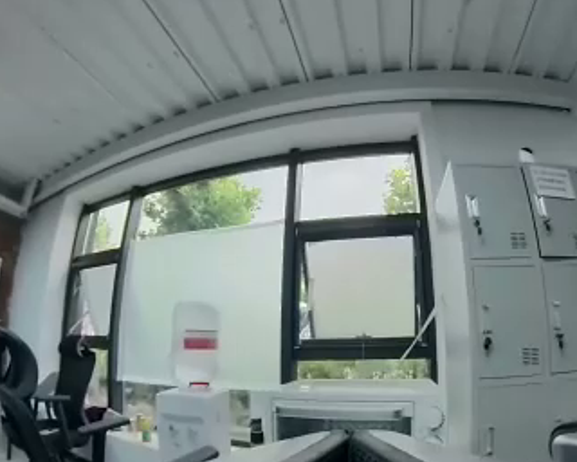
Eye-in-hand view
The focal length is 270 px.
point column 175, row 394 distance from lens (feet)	4
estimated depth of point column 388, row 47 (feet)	5
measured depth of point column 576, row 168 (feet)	3
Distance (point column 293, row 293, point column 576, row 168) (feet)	6
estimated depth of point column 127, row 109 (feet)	7
